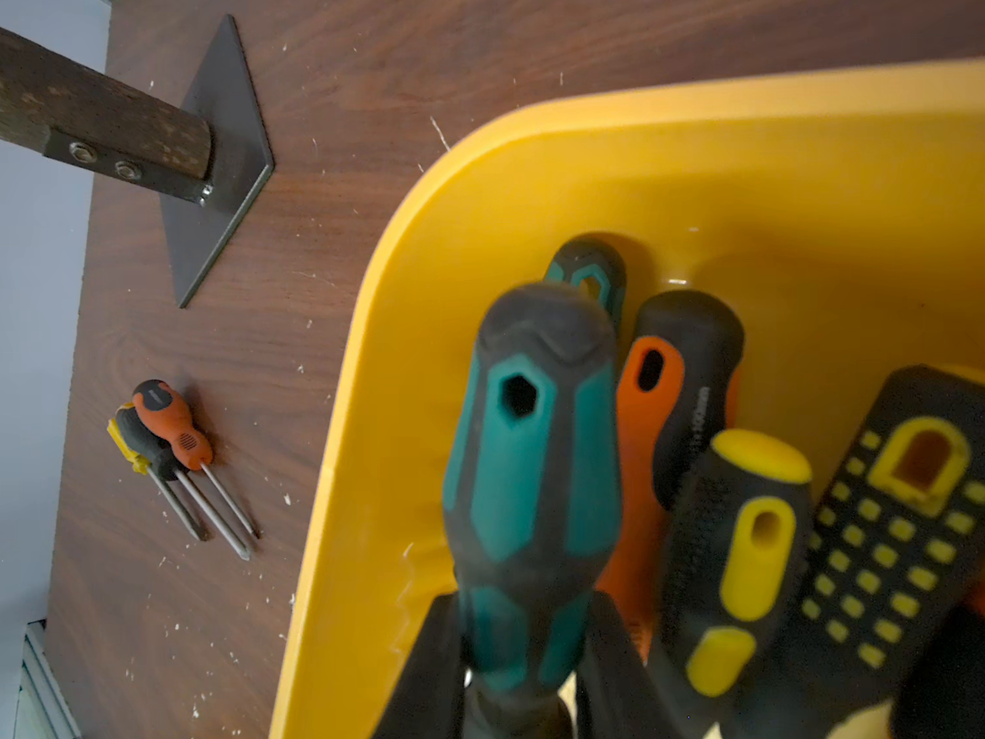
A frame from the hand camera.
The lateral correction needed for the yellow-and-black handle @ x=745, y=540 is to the right.
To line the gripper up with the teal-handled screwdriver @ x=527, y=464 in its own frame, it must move 48 mm up.
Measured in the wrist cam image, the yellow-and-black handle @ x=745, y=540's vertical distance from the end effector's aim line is 23 mm up.
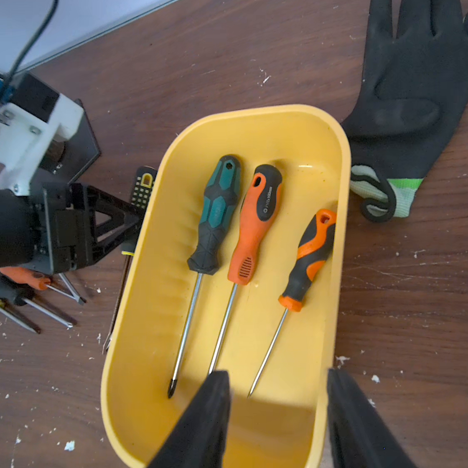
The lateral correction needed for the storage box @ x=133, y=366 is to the left.
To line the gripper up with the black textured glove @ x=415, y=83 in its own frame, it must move 83 mm up.
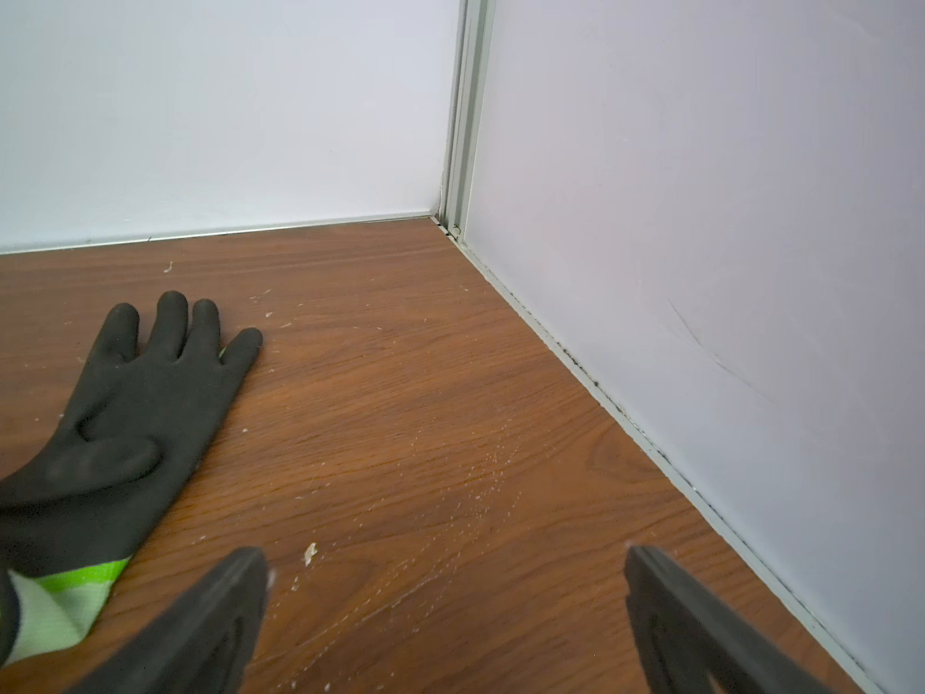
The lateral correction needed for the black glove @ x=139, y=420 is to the left.
